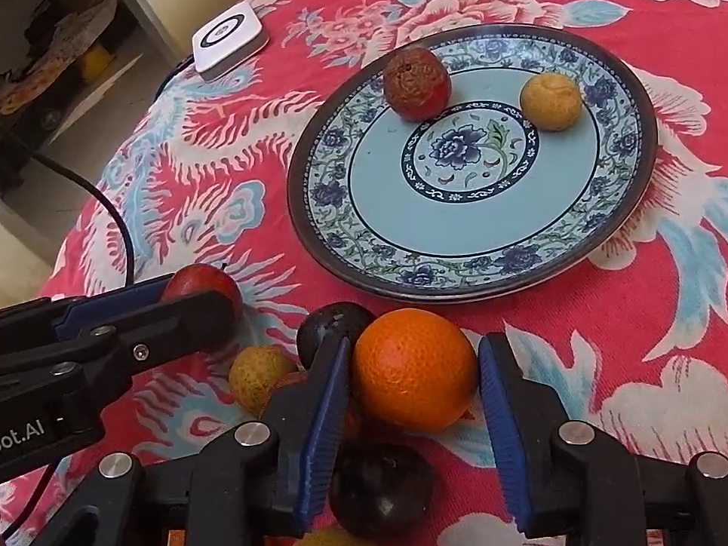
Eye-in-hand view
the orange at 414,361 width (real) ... 0.033 m.
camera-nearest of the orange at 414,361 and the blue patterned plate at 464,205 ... The orange.
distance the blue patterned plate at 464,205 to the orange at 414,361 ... 0.074 m.
